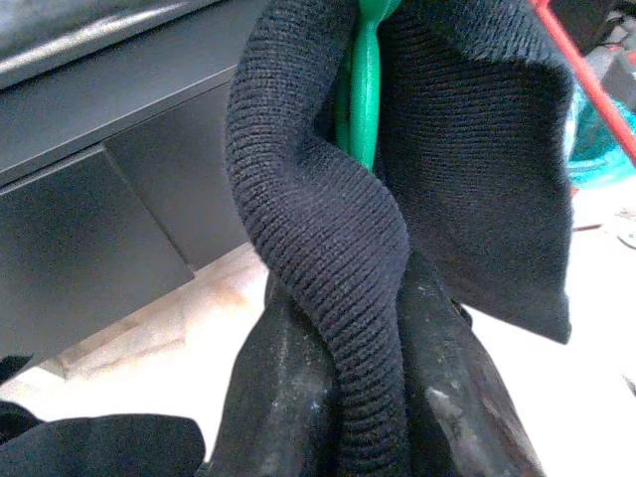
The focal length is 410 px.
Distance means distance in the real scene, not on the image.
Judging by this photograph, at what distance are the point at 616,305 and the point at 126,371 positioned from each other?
0.953 meters

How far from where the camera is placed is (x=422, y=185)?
0.099 metres

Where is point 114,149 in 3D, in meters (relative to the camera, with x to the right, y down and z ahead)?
(-0.234, -0.101, 0.449)

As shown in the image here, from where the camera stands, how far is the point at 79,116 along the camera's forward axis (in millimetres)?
435

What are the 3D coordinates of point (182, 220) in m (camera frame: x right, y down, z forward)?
(-0.201, -0.027, 0.574)

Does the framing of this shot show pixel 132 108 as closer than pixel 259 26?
No

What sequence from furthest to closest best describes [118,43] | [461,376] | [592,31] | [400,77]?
[592,31] → [118,43] → [400,77] → [461,376]

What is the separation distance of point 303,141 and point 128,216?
51.3 centimetres

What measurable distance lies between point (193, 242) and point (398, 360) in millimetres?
601

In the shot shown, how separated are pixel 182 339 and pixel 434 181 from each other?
798mm

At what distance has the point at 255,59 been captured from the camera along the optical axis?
2.44 inches

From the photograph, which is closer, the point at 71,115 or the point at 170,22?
the point at 71,115

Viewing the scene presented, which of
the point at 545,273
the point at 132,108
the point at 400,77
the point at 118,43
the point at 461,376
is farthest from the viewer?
the point at 118,43

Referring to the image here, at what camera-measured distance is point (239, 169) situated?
0.061 metres

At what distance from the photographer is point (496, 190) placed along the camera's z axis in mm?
89

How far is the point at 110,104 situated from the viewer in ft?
1.454

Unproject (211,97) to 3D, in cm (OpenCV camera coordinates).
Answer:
(-13.2, -16.6, 47.1)

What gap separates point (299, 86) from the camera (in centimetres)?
6.4

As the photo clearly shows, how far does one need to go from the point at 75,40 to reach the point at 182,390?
590 mm

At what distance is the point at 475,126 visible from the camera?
0.081 metres

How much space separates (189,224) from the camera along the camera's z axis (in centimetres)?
58.8

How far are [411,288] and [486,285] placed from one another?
52 millimetres
